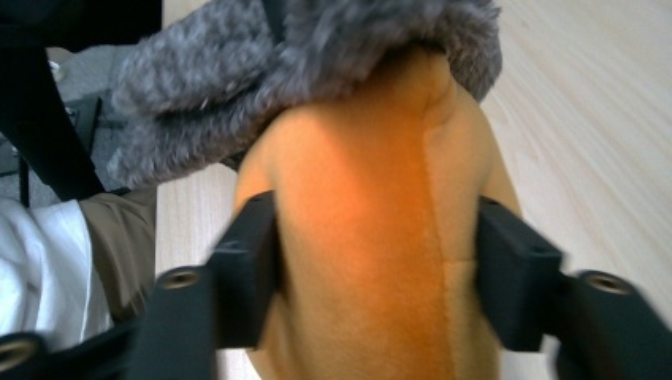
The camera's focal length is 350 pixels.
Question: Please tell me the depth of the orange plush toy at column 373, row 238 as seen from the camera. Use cm.
Answer: approximately 7.8 centimetres

Question: Estimate the distance between the camera and the surface at column 176, row 146. Use cm.
Answer: approximately 12.3 centimetres

Question: Which sits further from the lens, the surface at column 590, row 138 or the surface at column 230, row 300?
Answer: the surface at column 590, row 138

